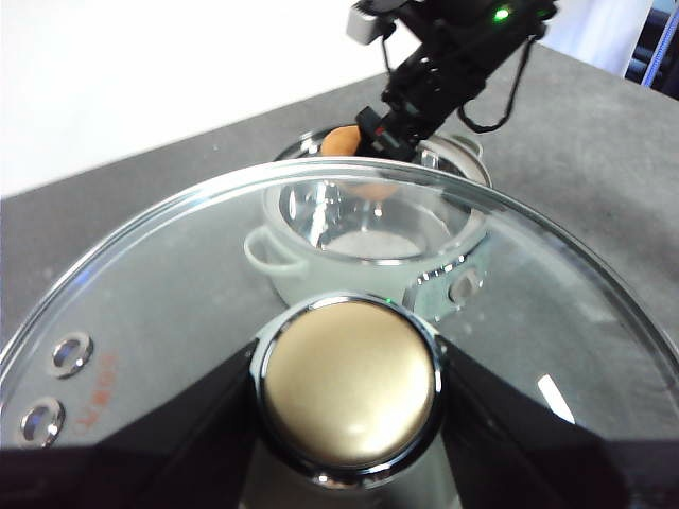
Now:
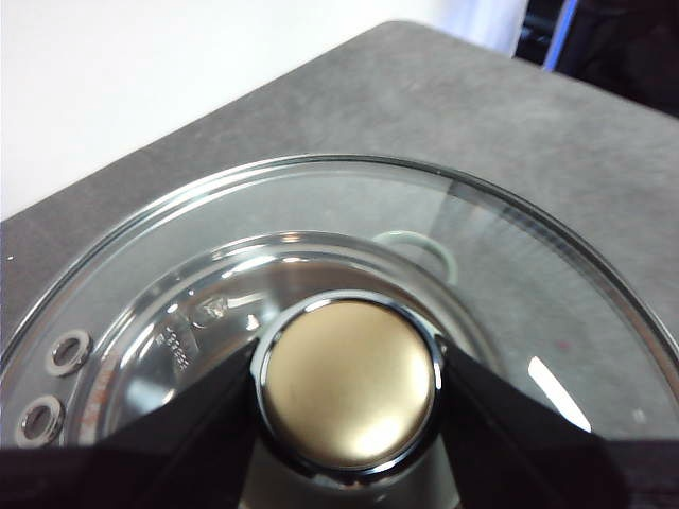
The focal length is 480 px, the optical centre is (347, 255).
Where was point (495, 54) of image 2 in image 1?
[583, 63]
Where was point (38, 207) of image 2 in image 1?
[230, 122]
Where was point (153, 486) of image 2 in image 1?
on the gripper
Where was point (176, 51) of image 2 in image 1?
[333, 32]
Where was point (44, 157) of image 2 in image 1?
[241, 89]
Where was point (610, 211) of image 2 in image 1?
[637, 173]
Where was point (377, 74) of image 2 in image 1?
hidden
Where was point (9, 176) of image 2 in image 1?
[219, 96]
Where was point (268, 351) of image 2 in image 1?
moved
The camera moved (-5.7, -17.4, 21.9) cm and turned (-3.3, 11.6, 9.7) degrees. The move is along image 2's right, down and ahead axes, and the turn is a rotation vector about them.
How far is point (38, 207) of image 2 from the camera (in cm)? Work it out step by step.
Same point in image 1: (230, 122)
Lens distortion: small
Corrected for the turn = (230, 122) rotated by (3.3, -11.6, -9.7) degrees = (91, 112)
Parallax in y = 112 − 207 = -95 px
Pixels from centre = 112 − 255 = -143 px
Depth = (focal length × move down − pixels from centre × move ahead) ÷ parallax = (480 × (-17.4) − (-143) × 21.9) ÷ (-95) = (-8352 − (-3131.7)) ÷ (-95) = -5220.3 ÷ (-95) = 55.0 cm
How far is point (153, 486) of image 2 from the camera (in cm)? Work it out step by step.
Same point in image 1: it moves with the camera, so can't triangulate
Depth ≈ 6.9 cm
